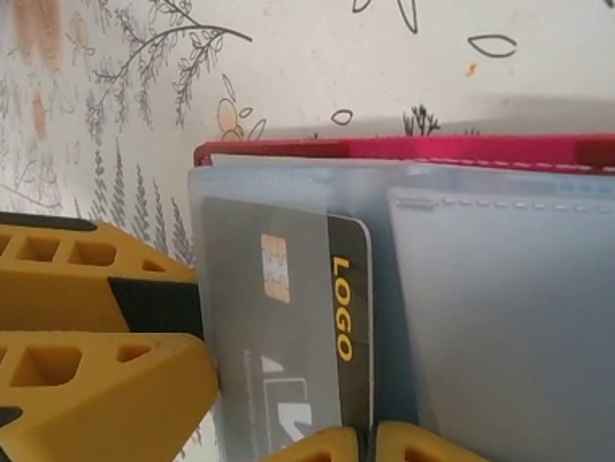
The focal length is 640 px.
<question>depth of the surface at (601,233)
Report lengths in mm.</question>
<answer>63 mm</answer>
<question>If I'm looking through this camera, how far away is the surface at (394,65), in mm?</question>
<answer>92 mm</answer>
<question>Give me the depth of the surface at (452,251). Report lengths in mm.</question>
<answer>79 mm</answer>
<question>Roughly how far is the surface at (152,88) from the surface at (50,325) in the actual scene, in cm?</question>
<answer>6.5 cm</answer>
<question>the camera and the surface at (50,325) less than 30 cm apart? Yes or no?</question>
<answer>yes</answer>
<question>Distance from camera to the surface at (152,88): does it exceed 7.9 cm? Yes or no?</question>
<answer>yes</answer>
